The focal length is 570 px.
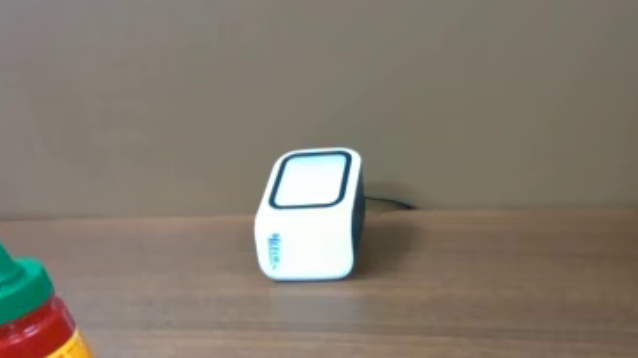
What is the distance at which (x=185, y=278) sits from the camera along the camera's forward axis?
56.9cm

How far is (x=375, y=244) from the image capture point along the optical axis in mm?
568

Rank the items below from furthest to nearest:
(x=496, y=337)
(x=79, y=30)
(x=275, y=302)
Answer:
(x=79, y=30) → (x=275, y=302) → (x=496, y=337)

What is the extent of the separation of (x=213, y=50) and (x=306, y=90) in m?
0.106

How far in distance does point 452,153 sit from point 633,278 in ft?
0.750

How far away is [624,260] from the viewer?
46.4cm

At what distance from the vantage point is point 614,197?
56.3 centimetres

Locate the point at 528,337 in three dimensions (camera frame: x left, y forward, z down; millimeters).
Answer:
(-152, 391, 116)

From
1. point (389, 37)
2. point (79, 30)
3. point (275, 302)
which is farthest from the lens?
point (79, 30)

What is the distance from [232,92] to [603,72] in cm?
38.4

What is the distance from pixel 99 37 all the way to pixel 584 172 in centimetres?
53.8

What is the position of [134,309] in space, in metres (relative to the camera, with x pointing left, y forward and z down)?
(0.161, 0.526, 0.117)

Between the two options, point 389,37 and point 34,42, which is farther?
point 34,42

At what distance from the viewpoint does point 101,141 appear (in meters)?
0.722

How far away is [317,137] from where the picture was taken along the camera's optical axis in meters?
0.638

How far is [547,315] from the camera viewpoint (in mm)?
412

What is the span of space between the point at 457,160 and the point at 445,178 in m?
0.025

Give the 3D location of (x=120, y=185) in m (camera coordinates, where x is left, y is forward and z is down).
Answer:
(0.237, 0.738, 0.010)

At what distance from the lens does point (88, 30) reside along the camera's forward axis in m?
0.668

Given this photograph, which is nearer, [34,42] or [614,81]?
[614,81]

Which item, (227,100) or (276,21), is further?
(227,100)

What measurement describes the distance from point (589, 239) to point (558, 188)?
85 mm

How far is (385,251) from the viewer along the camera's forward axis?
1.811 feet
